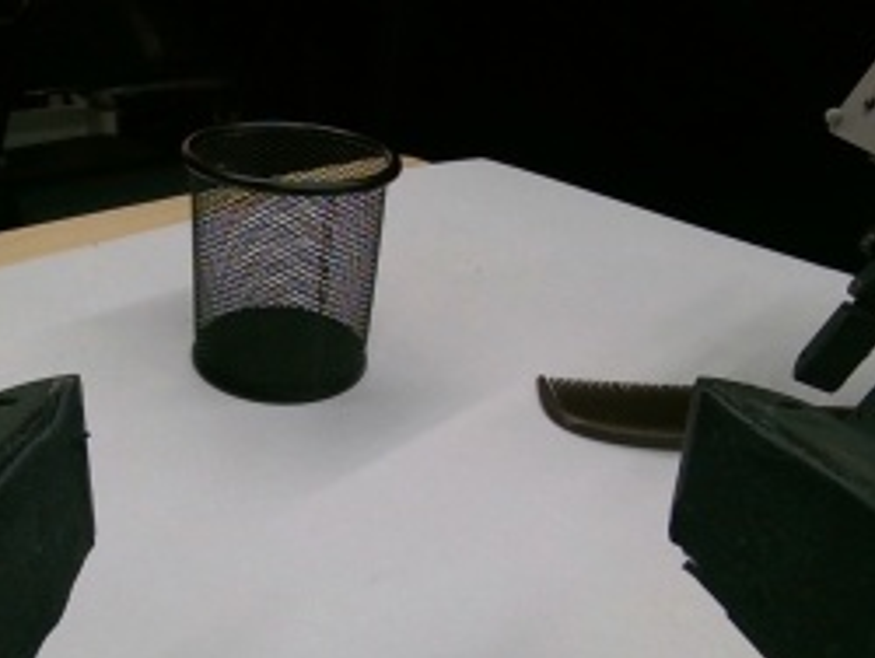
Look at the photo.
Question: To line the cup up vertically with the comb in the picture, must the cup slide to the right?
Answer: yes

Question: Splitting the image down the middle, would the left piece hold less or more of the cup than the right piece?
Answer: more

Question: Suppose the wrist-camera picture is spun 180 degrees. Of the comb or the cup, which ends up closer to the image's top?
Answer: the comb

